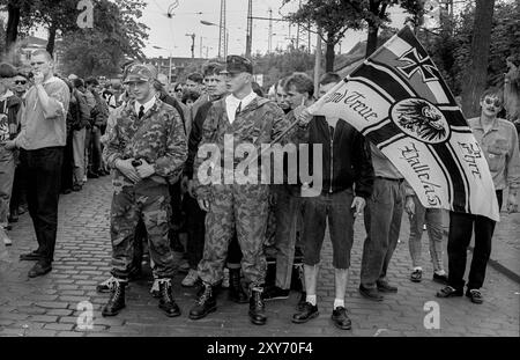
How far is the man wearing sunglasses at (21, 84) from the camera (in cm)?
818.0
